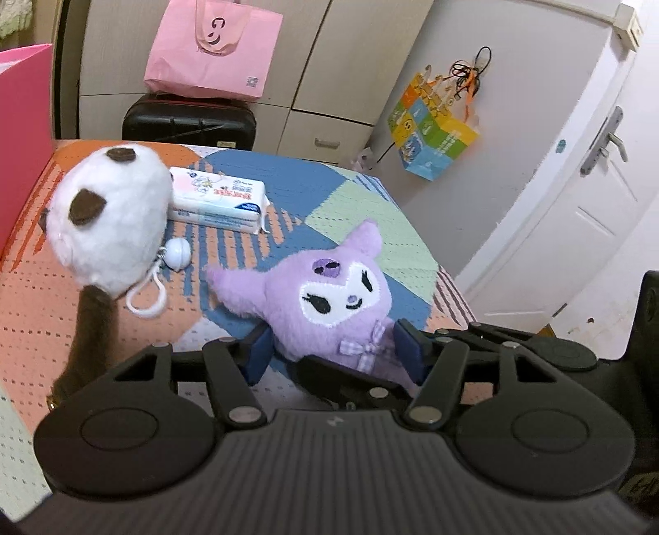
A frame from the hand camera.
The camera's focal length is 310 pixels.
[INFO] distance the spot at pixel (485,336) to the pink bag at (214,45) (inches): 31.2
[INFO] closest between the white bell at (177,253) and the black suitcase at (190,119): white bell
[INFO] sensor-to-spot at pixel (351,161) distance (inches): 43.2
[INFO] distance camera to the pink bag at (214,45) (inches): 22.9
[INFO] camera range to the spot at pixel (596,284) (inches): 41.8
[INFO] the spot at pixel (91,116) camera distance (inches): 24.9
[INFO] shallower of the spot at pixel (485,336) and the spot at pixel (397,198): spot at pixel (485,336)
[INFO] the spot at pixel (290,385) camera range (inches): 5.8
